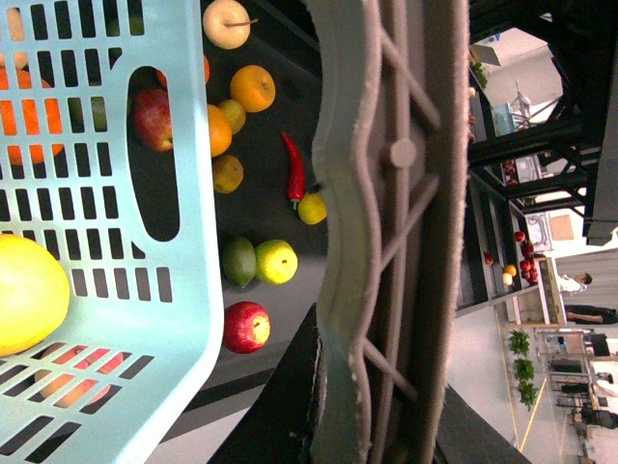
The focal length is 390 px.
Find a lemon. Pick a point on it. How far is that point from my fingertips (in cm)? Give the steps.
Where the fingertips would meet: pixel (342, 317), depth ≈ 10.2 cm
Lemon: pixel (21, 291), depth ≈ 21.4 cm
Ahead = object depth − fingertip depth = 21.4 − 10.2 = 11.2 cm
Right of the fingertips ≈ -17.0 cm
Down from the fingertips ≈ 0.9 cm
Distance = √(ahead² + right² + down²) = √(11.2² + (-17.0)² + 0.9²) = 20.4 cm
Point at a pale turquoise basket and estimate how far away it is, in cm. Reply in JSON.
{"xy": [192, 242], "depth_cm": 22.5}
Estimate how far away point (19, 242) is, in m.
0.219
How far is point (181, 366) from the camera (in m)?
0.217
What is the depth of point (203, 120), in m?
0.213
